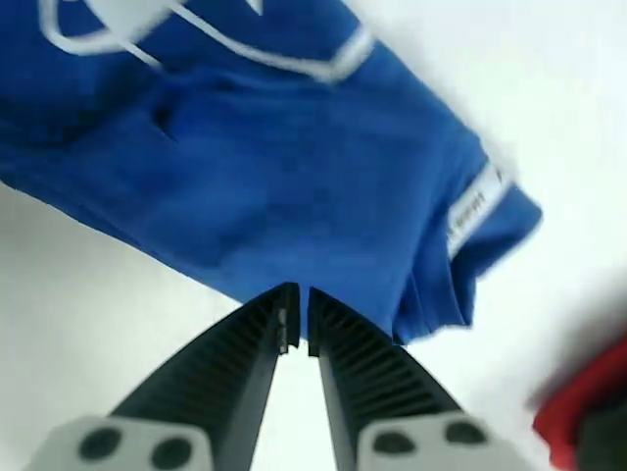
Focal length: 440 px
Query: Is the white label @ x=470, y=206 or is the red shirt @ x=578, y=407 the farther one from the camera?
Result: The red shirt.
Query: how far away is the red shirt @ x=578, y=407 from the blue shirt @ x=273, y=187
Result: 16.1 centimetres.
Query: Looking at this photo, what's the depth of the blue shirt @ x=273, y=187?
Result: 15.5 centimetres.
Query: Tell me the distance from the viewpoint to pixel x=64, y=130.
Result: 15.8 centimetres.
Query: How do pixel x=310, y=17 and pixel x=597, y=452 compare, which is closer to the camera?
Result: Pixel x=310, y=17.
